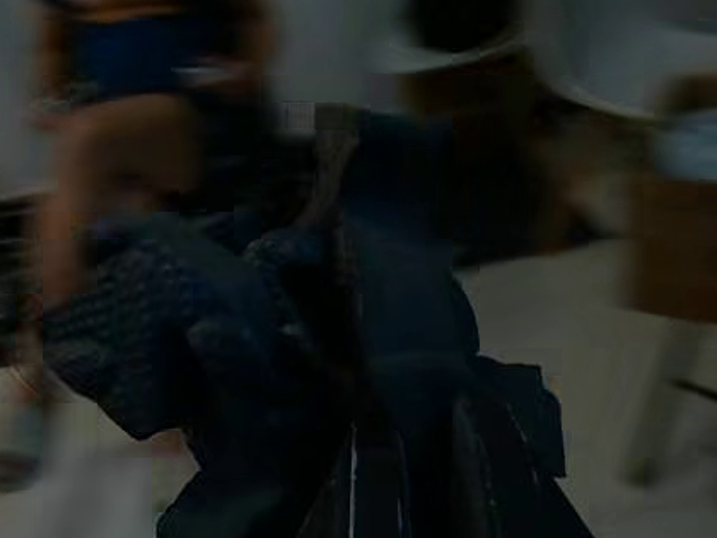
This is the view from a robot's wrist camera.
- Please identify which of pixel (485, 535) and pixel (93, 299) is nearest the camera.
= pixel (485, 535)
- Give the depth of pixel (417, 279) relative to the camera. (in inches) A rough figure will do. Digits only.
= 5
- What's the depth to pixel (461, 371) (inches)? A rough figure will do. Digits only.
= 4
